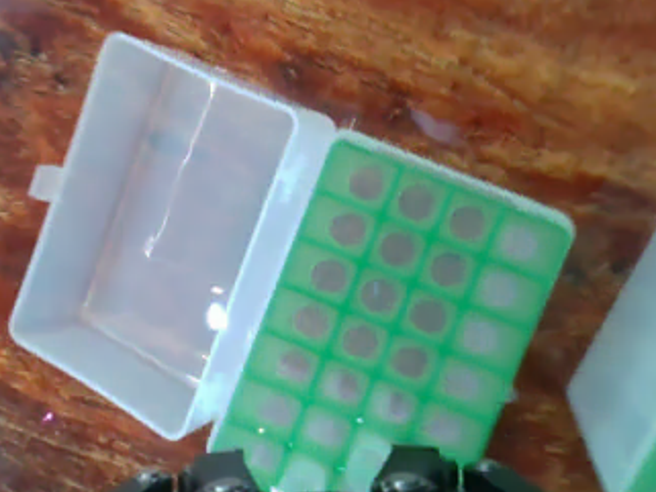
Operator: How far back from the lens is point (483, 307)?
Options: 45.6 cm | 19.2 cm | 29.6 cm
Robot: 29.6 cm
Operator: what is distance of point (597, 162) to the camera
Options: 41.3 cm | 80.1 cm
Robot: 41.3 cm
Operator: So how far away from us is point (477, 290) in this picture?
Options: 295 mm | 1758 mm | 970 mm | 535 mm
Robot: 295 mm
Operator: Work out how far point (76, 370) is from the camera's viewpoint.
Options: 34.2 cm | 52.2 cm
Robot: 34.2 cm
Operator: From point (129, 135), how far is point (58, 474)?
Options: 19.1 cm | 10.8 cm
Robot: 19.1 cm
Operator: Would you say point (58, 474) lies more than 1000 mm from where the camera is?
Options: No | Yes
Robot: No
